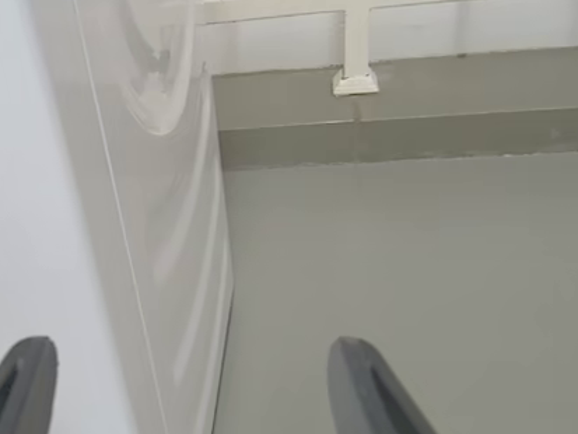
Q: How far is the low kerb at pixel <545, 90> from me, looking through this camera?
(A) 4287 mm
(B) 1045 mm
(C) 516 mm
(D) 2116 mm
A: B
Q: Can you tell how far point <328, 104> is from the camera?
(A) 1066 mm
(B) 2112 mm
(C) 4186 mm
A: A
Q: Give me the range from the camera to point <13, 300>.
(A) 327 mm
(B) 1510 mm
(C) 703 mm
A: A
Q: Point <353, 182> and point <203, 433>: which is further from the camera?
(A) point <353, 182>
(B) point <203, 433>
A: A
Q: Quick one: depth of point <175, 121>?
(A) 243 mm
(B) 123 mm
(C) 483 mm
(D) 62 mm
A: C
Q: Point <291, 296> is how far from the camera?
(A) 4024 mm
(B) 2346 mm
(C) 1368 mm
(D) 797 mm
A: D
